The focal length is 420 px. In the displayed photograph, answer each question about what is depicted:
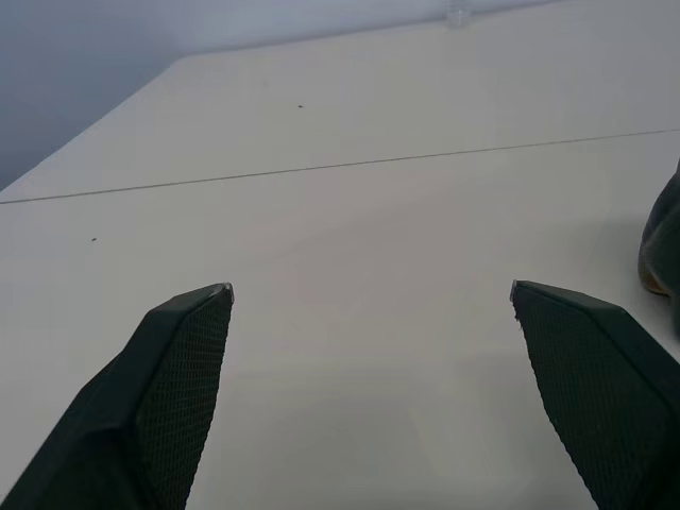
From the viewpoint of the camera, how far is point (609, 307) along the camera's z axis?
0.241ft

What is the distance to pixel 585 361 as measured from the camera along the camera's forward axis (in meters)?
0.07

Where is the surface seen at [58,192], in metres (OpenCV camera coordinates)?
(-0.217, -0.049, 0.318)

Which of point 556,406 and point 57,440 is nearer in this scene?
point 57,440

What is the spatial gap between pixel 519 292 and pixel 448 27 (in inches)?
21.14

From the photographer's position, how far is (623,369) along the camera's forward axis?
0.06 metres

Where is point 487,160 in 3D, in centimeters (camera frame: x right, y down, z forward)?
(8.8, -5.8, 25.2)

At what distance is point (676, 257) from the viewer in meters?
0.12

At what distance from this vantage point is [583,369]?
7.3 centimetres

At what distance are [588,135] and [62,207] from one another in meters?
0.36

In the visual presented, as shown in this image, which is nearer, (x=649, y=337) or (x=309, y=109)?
(x=649, y=337)

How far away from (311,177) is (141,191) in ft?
0.41

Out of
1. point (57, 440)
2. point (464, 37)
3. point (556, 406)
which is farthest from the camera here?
point (464, 37)

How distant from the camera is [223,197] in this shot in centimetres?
27.0

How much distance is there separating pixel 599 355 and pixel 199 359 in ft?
0.23

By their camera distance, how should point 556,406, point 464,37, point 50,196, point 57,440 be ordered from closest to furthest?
point 57,440 → point 556,406 → point 50,196 → point 464,37

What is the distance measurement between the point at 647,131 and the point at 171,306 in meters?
0.29

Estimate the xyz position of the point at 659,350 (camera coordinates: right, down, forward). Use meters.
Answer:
(0.050, 0.015, 0.064)

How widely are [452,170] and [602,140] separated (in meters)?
0.09

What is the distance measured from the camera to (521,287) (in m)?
0.10

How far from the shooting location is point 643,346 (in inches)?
2.55

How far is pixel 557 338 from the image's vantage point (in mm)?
82

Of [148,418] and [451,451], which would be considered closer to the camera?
[148,418]
